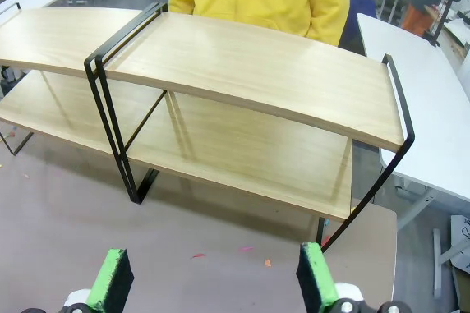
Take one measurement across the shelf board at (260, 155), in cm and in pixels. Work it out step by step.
Physical size ≈ 39.6 cm
Opposite edges: (145, 123), (351, 181)
Size in the image = √((351 - 145)² + (181 - 123)²) = 214 px
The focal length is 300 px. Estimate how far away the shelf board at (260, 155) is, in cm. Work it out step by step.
Depth = focal length × physical size / size in the image = 300 × 39.6 / 214 = 55.5 cm
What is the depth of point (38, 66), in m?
0.392
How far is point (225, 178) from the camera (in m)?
0.484
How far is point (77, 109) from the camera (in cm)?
58.2
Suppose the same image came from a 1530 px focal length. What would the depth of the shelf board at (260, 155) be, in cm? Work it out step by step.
Depth = focal length × physical size / size in the image = 1530 × 39.6 / 214 = 283.1 cm
